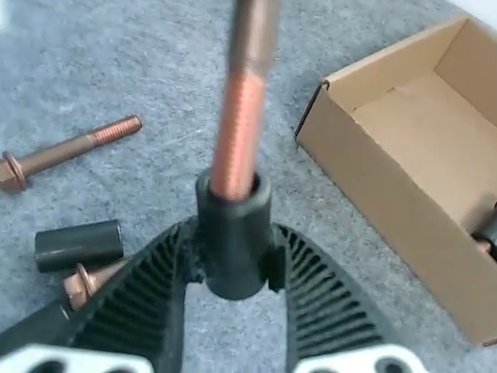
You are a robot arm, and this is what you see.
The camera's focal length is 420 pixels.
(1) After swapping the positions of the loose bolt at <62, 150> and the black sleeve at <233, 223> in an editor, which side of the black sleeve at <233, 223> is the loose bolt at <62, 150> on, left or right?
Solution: Right
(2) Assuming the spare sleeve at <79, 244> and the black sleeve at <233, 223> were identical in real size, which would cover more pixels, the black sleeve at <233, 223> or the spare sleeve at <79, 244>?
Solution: The black sleeve
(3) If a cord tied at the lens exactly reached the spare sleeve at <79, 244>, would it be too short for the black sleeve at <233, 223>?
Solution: No
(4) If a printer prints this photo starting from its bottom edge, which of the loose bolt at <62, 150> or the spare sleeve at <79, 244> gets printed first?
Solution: The spare sleeve
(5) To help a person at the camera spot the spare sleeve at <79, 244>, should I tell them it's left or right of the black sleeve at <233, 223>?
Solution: Left
